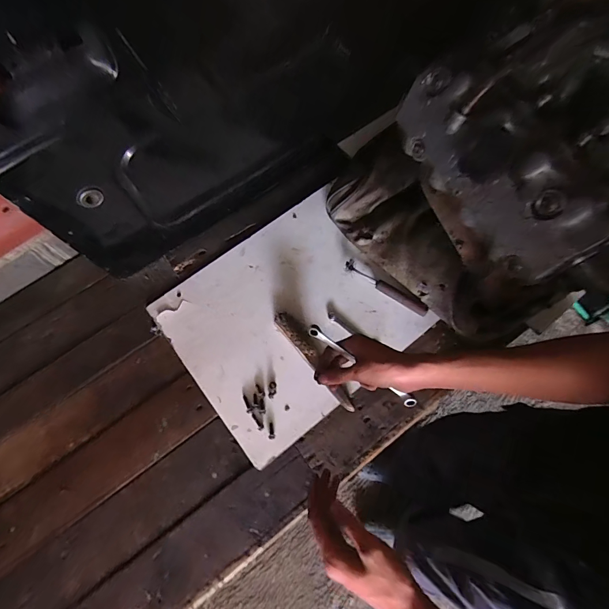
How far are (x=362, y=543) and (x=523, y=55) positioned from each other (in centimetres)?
59.2

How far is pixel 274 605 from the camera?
3.511 feet

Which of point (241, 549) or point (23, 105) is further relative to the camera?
point (241, 549)

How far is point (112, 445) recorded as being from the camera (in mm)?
616

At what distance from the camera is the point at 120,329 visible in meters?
0.68

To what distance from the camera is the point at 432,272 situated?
0.65 m

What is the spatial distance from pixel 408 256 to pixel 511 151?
0.837 ft

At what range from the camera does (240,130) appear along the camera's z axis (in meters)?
0.76

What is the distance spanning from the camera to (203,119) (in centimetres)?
73.5

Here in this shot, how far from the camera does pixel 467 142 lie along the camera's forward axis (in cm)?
44.2

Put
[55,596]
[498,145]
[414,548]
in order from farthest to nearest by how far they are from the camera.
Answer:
1. [414,548]
2. [55,596]
3. [498,145]

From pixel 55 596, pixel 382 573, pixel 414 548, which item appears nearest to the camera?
pixel 382 573

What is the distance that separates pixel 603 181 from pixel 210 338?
1.987 feet

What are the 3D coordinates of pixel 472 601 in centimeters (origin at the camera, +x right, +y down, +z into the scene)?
(25.9, 45.8, 55.9)

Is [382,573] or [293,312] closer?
[382,573]

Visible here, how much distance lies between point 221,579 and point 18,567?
311 millimetres

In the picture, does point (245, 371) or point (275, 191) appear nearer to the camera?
point (245, 371)

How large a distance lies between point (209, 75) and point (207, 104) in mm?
73

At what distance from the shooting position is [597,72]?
43.4cm

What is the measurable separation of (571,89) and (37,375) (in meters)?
0.93

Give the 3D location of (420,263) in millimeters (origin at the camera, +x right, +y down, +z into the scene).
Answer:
(209, -75, 654)

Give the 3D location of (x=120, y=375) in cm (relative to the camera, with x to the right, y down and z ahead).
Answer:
(-33.5, 12.9, 65.9)

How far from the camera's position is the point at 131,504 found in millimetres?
585
